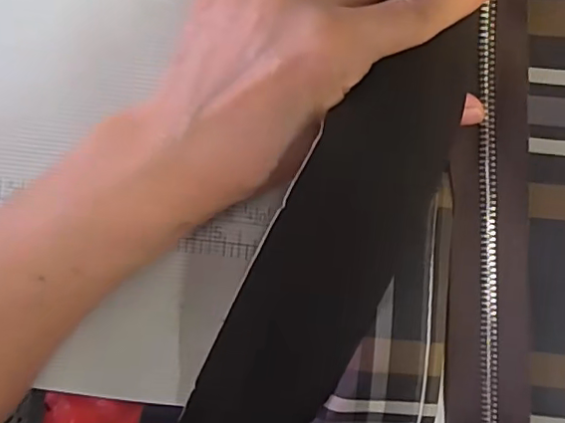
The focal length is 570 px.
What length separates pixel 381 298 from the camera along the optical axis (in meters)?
0.220

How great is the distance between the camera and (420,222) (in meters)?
0.222

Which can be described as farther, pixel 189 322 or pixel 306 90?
pixel 189 322

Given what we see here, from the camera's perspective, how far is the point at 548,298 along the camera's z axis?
8.56 inches

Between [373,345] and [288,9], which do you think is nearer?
[288,9]

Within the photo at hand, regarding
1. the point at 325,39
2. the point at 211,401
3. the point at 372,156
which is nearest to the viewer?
the point at 325,39

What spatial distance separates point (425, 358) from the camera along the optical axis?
0.220 metres

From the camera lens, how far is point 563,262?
217mm

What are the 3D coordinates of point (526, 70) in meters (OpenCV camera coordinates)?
(0.094, -0.054, 0.212)

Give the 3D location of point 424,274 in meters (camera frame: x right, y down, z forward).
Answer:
(0.057, 0.025, 0.222)

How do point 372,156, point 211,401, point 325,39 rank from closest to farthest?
point 325,39
point 372,156
point 211,401

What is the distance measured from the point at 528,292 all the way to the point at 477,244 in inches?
1.12

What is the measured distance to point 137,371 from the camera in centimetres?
25.1

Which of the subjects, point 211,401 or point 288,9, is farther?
point 211,401

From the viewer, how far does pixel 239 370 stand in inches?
9.37

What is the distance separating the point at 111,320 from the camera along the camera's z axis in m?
0.250

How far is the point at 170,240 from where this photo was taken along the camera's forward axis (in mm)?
218

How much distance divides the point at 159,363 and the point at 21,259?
7.3 centimetres

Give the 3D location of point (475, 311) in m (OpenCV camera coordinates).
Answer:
(0.077, 0.040, 0.220)

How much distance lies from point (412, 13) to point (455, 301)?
0.110m

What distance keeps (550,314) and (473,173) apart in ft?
0.212

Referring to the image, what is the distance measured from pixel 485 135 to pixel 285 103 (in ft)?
0.275
